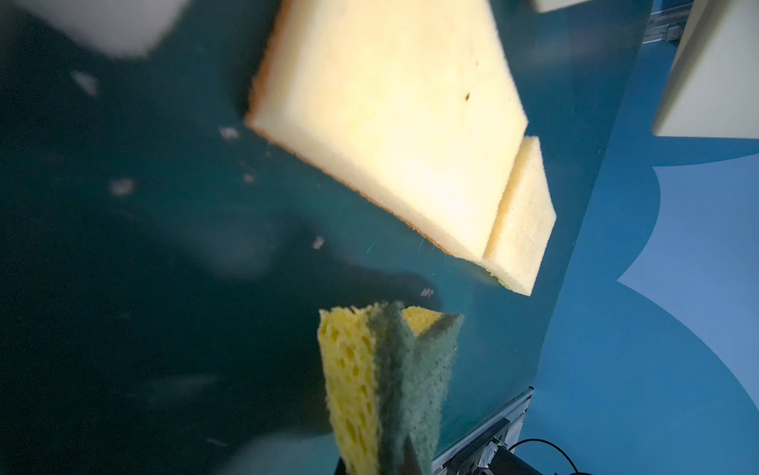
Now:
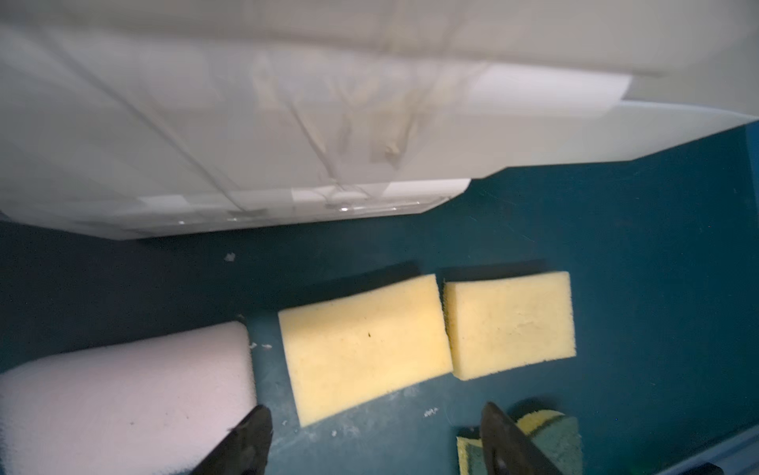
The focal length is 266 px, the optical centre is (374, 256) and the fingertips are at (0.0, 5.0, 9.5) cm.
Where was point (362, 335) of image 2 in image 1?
[461, 87]
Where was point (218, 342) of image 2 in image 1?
out of view
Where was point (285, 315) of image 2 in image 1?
out of view
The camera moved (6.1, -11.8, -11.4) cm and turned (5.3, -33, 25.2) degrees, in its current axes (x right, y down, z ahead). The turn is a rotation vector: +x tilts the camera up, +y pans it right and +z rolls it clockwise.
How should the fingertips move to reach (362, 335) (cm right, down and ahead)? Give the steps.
Same point in image 1: (461, 87)
Lens distortion: small
Without the rotation = (461, 87) rotated by (-5.3, 33, -25.2) degrees = (557, 7)
Disparity in y = 7 - 335 = -328 px
Pixels from centre = 7 - 256 = -249 px
Depth = (focal length * move down - pixels from centre * move ahead) / disparity = (266 * (-11.8) - (-249) * (-11.4)) / (-328) = (-3138.8 - 2838.6) / (-328) = -5977.4 / (-328) = 18.2 cm
Right of the camera ≈ -0.8 cm
Down from the camera ≈ 5.0 cm
From the fingertips = (right, down, depth) - fingertips = (-0.8, 5.0, 18.2) - (0.0, 5.0, 9.5) = (-0.8, 0.0, 8.7) cm
Between the fingers? no
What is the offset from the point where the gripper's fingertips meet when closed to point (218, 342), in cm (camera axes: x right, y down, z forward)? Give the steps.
Same point in image 1: out of view, so can't triangulate
Depth by eye ≈ 15.5 cm
Right of the camera ≈ -9.1 cm
Down from the camera ≈ 4.6 cm
From the fingertips = (right, down, depth) - fingertips = (-9.1, 4.6, 15.5) - (0.0, 5.0, 9.5) = (-9.1, -0.4, 6.0) cm
Between the fingers? no
